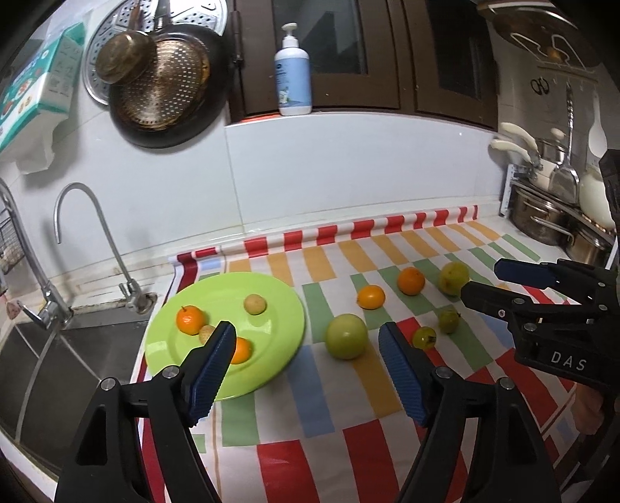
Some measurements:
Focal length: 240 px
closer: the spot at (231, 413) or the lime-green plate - The spot at (231, 413)
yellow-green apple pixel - (453, 278)
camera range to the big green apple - 9.2in
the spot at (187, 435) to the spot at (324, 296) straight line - 11.8in
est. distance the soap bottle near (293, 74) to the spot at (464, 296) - 16.0in
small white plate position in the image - Not in view
